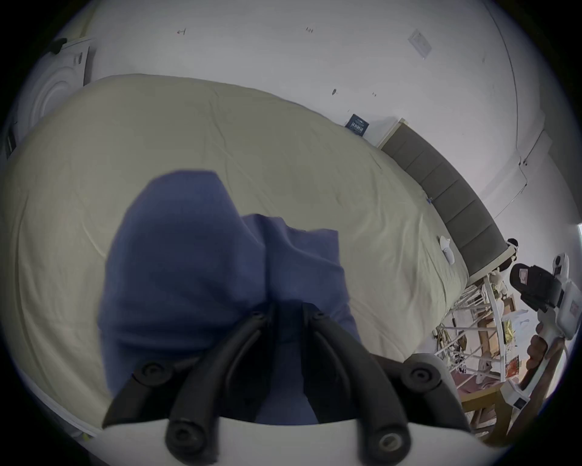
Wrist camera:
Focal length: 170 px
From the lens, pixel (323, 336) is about 7 centimeters away.
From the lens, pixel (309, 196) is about 27 centimeters away.
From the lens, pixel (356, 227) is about 28 centimeters away.
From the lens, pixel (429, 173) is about 80 centimeters away.
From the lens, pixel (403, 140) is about 96 centimeters away.
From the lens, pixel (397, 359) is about 16 centimeters away.
